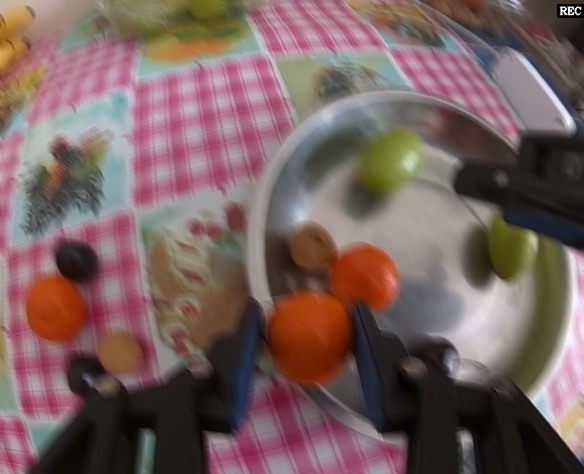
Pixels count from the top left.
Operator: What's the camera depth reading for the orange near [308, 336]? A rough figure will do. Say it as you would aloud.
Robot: four inches
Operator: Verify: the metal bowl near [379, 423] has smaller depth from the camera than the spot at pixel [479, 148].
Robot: yes
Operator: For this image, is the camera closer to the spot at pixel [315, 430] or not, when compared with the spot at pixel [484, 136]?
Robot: yes
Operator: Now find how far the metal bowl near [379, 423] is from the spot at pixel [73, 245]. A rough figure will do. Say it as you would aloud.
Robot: seven inches
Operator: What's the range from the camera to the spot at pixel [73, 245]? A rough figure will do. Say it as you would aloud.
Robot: six inches
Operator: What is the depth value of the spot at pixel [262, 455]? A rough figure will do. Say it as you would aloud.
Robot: five inches
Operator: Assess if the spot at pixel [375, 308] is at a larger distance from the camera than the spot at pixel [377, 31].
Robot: no
